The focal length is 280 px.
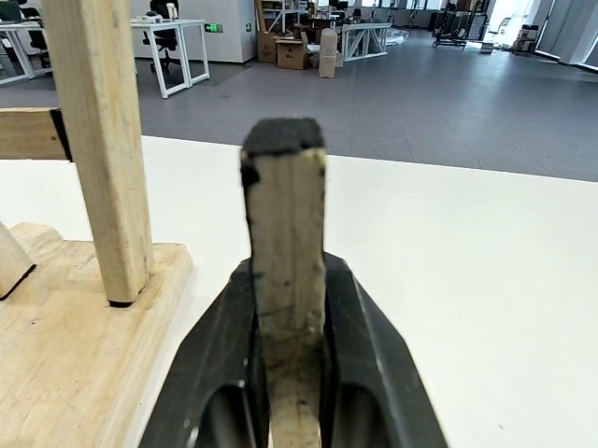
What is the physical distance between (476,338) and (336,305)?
7.64 inches

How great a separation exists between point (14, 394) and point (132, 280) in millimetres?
80

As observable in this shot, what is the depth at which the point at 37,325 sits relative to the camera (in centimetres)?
17.9

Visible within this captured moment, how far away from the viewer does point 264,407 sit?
0.062 m

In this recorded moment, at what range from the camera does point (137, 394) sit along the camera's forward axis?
0.164 m

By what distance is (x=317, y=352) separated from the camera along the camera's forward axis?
61mm

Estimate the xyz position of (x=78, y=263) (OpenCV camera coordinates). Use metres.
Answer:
(-0.170, 0.016, 0.224)

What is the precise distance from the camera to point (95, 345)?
16.7cm

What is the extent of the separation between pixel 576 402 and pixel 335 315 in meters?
0.211

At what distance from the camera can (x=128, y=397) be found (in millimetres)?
157

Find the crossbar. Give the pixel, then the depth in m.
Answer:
(285,281), 0.056 m

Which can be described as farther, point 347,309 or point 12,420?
point 12,420

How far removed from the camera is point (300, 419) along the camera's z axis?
7.0 centimetres

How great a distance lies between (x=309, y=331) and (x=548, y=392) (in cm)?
20.6

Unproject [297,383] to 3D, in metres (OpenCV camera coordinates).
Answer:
(0.001, 0.032, 0.065)

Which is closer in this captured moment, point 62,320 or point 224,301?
point 224,301

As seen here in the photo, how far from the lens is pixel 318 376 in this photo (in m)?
0.064

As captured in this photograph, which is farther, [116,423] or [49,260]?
[49,260]
